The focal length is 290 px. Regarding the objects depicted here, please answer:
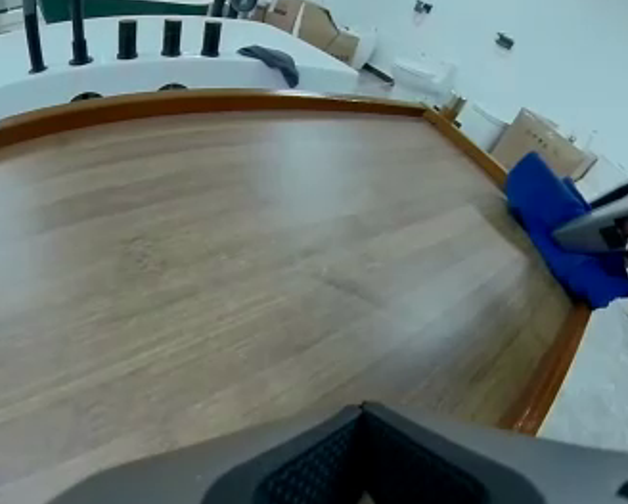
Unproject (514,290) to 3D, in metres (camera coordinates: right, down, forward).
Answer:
(0.145, 0.028, 0.178)

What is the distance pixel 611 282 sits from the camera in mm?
163

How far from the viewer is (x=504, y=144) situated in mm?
1716

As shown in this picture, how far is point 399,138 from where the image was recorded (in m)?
0.275

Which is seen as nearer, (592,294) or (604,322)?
(592,294)

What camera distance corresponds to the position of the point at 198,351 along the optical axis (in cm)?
10.9

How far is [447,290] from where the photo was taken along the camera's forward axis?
0.531ft

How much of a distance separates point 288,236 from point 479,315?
124 mm

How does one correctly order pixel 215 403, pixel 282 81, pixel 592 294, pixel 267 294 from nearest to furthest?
pixel 215 403, pixel 267 294, pixel 592 294, pixel 282 81

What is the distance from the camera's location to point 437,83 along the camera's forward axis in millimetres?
2422

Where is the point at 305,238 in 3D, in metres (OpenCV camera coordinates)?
(-0.005, -0.007, 0.160)

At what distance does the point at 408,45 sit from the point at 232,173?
3696 mm

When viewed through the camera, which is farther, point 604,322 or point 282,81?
point 604,322

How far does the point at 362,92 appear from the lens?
259.8cm

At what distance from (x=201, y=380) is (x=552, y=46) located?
3199 mm

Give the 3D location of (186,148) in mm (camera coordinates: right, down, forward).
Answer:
(-85, -68, 183)

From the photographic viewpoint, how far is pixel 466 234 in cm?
20.3

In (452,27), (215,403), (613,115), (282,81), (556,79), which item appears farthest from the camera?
(452,27)

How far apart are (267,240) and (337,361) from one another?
0.234ft

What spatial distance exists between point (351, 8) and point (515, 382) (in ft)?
14.232

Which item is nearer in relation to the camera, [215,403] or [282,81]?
[215,403]

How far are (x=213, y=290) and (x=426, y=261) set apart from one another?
0.125 meters

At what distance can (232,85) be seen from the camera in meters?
0.702
